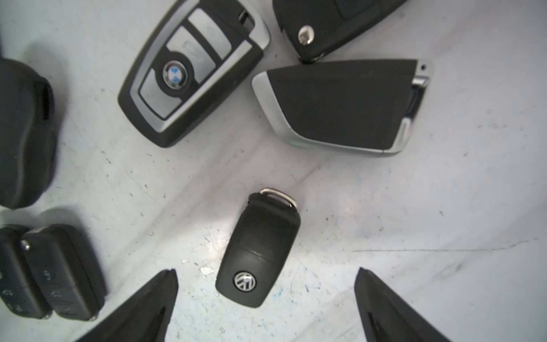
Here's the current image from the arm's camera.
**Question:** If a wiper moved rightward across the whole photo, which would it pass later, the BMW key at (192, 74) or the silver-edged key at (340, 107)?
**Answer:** the silver-edged key

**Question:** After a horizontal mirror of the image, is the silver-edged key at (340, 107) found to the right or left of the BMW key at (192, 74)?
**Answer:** left

